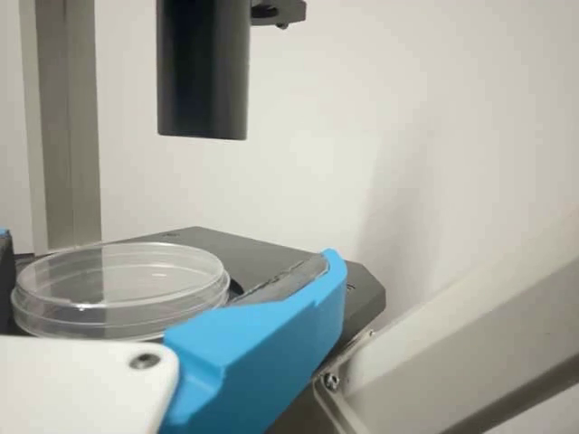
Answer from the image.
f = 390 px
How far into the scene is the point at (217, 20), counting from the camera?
18 cm.
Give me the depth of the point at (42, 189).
26 cm.
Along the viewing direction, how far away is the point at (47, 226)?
26 cm.
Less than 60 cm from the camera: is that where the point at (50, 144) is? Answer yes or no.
Yes.
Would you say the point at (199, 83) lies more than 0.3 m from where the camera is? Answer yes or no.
No.
